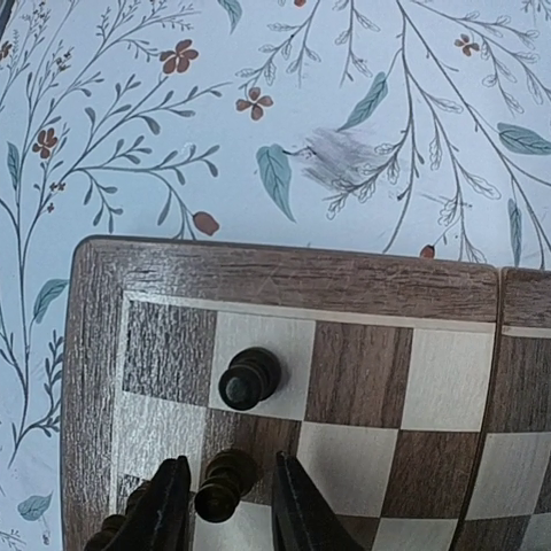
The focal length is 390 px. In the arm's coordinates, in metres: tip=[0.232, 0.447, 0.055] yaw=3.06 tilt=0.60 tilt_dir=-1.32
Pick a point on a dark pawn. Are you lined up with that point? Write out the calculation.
Dark pawn: at (230, 476)
Going straight down, the gripper lands at: (232, 466)
Error right in the picture ≈ -0.001 m
Error up in the picture ≈ -0.004 m
Picture right, in the arm's axes = (cos(yaw), sin(yaw)) = (cos(3.06), sin(3.06)) = (-0.997, 0.082)
Picture up, in the arm's axes = (-sin(yaw), cos(yaw)) = (-0.082, -0.997)
Move = error right × picture right + error up × picture up = -0.001 × (-0.997, 0.082) + (-0.004) × (-0.082, -0.997) = (0.001, 0.004) m
Target = tip + move = (0.232, 0.447) + (0.001, 0.004) = (0.233, 0.451) m
Length of the move = √(0.001² + 0.004²) = 0.004 m
Lined up (within 0.02 m)? 0.004 < 0.02, so yes
